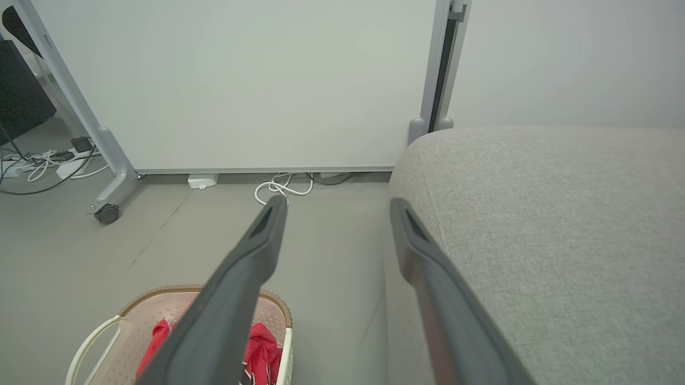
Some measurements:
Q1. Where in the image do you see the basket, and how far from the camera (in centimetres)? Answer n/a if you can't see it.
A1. 134,315, 41.4 cm

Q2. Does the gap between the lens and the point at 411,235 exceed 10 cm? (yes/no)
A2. No

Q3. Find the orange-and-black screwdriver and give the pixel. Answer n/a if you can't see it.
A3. n/a

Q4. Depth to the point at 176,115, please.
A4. 73.7 cm, roughly.

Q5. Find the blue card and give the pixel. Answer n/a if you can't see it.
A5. n/a

